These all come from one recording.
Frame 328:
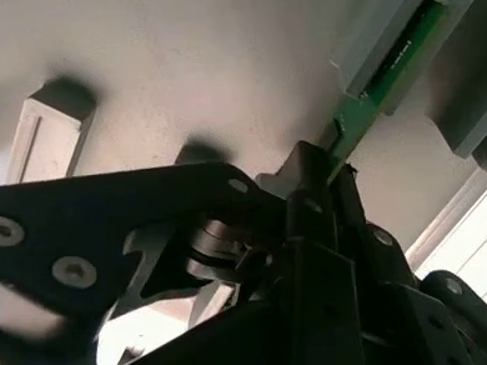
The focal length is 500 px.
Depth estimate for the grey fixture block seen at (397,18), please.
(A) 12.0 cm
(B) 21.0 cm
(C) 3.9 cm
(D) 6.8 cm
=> A
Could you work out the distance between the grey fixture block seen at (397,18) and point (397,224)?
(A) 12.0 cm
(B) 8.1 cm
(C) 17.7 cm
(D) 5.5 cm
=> B
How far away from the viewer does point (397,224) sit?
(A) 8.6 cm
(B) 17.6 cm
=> B
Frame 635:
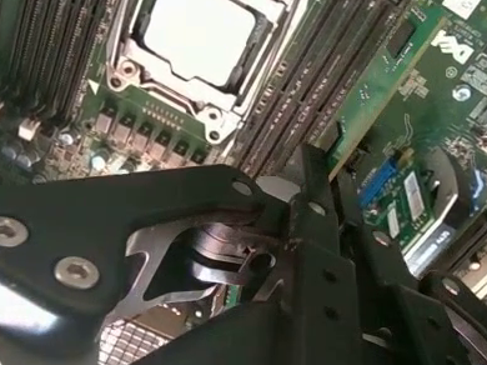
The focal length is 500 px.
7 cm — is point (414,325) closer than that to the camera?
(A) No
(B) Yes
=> A
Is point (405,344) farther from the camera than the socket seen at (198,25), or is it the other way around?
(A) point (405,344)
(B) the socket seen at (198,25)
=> B
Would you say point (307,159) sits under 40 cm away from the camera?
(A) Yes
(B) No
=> A
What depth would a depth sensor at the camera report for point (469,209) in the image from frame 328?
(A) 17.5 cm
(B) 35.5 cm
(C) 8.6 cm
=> A
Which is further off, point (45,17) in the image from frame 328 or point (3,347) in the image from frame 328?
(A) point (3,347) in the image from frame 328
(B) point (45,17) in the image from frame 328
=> B
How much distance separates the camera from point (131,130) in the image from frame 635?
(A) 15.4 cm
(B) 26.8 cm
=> B
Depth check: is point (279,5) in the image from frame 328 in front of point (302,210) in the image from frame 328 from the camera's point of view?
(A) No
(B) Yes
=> A
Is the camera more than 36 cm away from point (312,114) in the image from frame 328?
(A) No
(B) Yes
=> A
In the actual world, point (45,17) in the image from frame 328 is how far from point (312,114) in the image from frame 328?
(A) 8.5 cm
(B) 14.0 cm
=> A
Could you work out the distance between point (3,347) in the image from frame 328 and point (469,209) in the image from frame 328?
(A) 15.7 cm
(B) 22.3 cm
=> A
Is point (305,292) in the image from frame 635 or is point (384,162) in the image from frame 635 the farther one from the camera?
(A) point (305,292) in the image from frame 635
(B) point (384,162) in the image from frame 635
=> B
